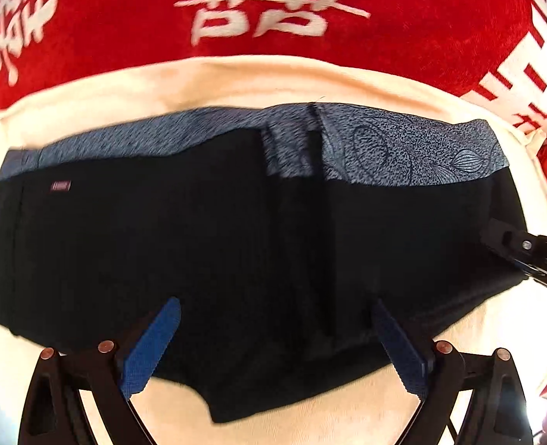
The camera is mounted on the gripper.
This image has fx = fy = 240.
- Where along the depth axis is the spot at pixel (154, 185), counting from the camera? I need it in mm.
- Approximately 145 mm.
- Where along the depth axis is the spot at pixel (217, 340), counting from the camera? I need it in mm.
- Approximately 118 mm.
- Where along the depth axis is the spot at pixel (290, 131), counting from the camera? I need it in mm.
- Approximately 153 mm.
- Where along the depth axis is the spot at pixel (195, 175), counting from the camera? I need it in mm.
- Approximately 147 mm.
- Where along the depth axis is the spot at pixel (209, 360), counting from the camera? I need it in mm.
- Approximately 115 mm.
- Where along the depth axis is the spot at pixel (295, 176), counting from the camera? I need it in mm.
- Approximately 146 mm.
